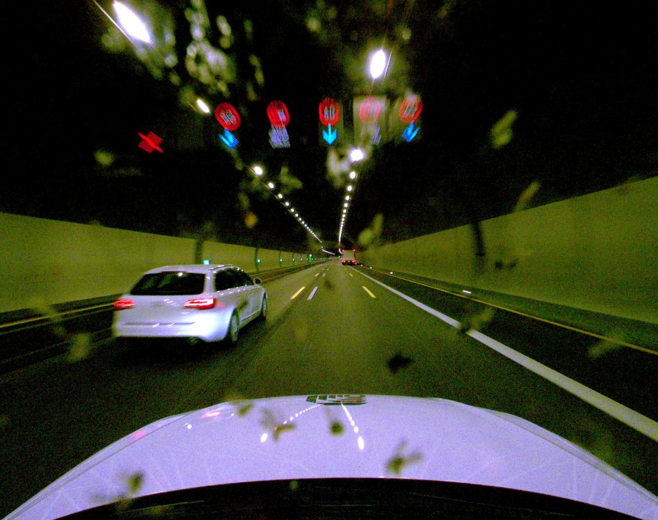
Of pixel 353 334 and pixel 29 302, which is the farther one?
pixel 29 302

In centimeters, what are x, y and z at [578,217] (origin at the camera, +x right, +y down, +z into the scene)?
(684, -116, 993)

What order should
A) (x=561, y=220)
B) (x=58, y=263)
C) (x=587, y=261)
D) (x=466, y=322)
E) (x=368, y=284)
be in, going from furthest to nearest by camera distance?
(x=368, y=284), (x=58, y=263), (x=561, y=220), (x=587, y=261), (x=466, y=322)

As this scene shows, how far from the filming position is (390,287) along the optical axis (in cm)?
1899

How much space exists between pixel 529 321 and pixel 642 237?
116 inches

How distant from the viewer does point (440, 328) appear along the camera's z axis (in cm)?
792

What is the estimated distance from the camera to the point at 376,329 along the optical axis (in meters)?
7.83

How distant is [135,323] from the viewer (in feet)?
14.7

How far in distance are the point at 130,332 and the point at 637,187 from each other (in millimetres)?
9983

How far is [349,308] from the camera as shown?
11245 millimetres

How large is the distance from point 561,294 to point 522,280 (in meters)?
2.28

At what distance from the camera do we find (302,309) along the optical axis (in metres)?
11.0

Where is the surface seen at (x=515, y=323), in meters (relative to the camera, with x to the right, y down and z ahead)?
(4.24, 1.43, 8.26)

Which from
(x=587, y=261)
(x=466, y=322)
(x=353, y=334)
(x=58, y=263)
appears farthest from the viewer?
(x=58, y=263)

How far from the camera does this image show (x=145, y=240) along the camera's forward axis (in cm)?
1939

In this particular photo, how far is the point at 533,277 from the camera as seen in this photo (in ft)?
39.8

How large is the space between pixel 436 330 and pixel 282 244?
191 ft

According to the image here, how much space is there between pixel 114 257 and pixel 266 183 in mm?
13907

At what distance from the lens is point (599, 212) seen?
9100 millimetres

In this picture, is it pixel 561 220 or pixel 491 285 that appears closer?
pixel 561 220

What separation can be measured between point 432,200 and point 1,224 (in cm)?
1859

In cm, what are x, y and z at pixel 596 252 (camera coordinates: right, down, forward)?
(686, -19, 930)

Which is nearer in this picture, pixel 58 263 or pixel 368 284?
pixel 58 263
